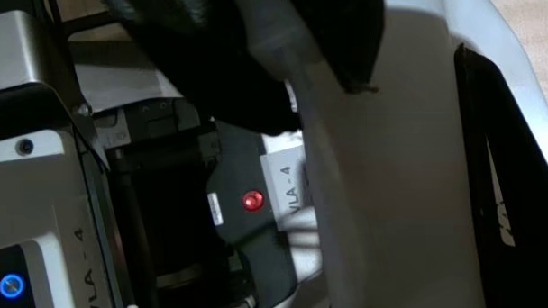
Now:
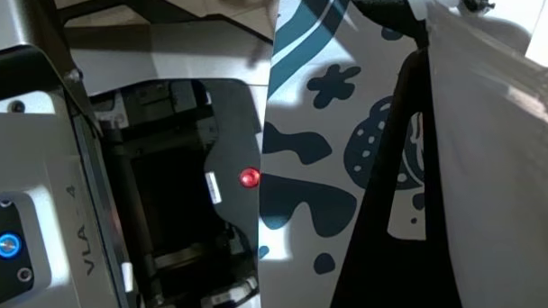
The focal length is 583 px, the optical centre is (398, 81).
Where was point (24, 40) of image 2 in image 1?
[34, 77]
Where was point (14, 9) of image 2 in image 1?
[25, 46]
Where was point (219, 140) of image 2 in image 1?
[222, 160]
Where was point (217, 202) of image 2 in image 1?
[219, 223]
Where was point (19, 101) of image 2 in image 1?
[27, 139]
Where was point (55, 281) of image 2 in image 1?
out of view
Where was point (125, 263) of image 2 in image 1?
[131, 305]
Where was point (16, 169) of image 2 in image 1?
[24, 219]
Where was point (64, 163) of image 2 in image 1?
[72, 205]
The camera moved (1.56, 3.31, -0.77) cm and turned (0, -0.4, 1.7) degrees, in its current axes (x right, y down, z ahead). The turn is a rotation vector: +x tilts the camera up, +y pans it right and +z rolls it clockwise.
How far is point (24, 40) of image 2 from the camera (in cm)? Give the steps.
In image 1: (34, 77)
Lens distortion: small
Corrected for the turn = (34, 77) rotated by (0, 0.4, -1.7) degrees = (40, 88)
Parallax in y = 88 - 40 = 48 px
Pixels from centre = 88 - 81 = 7 px
Depth = (focal length * move down - pixels from centre * move ahead) / parallax = (583 * 3.31 - 7 * (-0.77)) / 48 = (1929.73 - (-5.39)) / 48 = 1935.12 / 48 = 40.3 cm
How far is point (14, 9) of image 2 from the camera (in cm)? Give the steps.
In image 1: (25, 46)
Lens distortion: small
Corrected for the turn = (25, 46) rotated by (0, 0.4, -1.7) degrees = (30, 57)
Parallax in y = 57 - 9 = 48 px
Pixels from centre = 57 - 81 = -24 px
Depth = (focal length * move down - pixels from centre * move ahead) / parallax = (583 * 3.31 - (-24) * (-0.77)) / 48 = (1929.73 - 18.48) / 48 = 1911.25 / 48 = 39.8 cm
